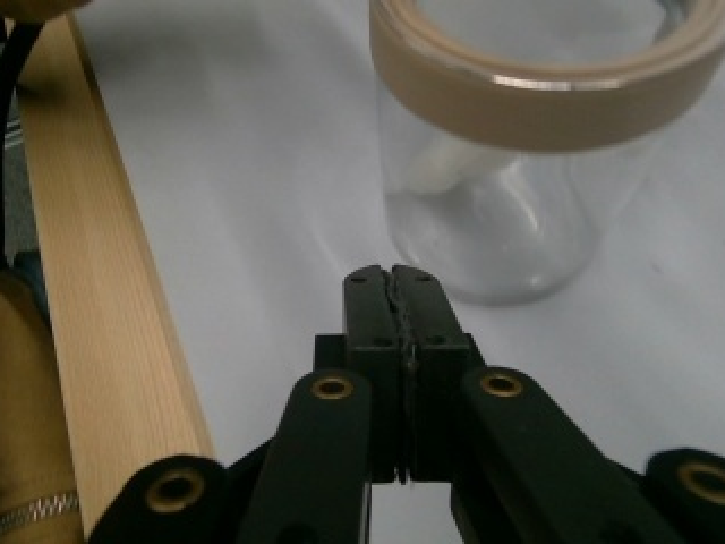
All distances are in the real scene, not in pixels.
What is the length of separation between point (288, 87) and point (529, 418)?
208 millimetres

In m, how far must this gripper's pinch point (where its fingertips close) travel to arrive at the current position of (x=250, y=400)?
0.073

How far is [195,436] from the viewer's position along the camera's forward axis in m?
0.167

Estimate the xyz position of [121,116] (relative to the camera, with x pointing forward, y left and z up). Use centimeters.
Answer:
(22.8, 11.4, 7.3)

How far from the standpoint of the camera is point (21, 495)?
17.1 cm

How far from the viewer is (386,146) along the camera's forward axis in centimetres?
21.0

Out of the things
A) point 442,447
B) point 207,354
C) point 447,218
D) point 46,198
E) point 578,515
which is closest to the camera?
point 578,515

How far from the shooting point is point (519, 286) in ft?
0.570

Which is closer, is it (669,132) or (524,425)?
(524,425)

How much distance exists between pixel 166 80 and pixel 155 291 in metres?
0.118

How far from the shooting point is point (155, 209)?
0.656 feet

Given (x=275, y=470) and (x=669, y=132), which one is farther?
(x=669, y=132)

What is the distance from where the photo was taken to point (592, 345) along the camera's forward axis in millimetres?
162

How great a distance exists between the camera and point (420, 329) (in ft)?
0.265

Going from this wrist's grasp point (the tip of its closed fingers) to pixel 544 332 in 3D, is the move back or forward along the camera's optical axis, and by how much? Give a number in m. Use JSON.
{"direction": "forward", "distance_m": 0.053}

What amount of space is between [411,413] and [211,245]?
0.444 feet

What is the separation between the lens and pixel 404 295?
0.092 meters

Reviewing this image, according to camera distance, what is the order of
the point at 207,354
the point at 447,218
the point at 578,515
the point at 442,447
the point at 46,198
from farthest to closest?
the point at 46,198, the point at 447,218, the point at 207,354, the point at 442,447, the point at 578,515

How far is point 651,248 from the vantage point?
178 mm

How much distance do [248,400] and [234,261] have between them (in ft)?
0.176

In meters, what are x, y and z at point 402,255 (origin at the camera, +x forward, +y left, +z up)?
(0.184, -0.015, 0.006)

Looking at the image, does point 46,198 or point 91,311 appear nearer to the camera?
point 91,311

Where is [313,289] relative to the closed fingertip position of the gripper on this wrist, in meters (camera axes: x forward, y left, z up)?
(0.066, 0.023, 0.000)

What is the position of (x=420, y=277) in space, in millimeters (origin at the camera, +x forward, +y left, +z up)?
(100, -12, -1)

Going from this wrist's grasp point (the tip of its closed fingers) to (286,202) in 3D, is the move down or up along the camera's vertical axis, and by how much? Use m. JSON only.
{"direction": "up", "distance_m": 0.034}

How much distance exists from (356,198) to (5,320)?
16.4cm

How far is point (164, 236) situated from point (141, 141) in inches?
2.19
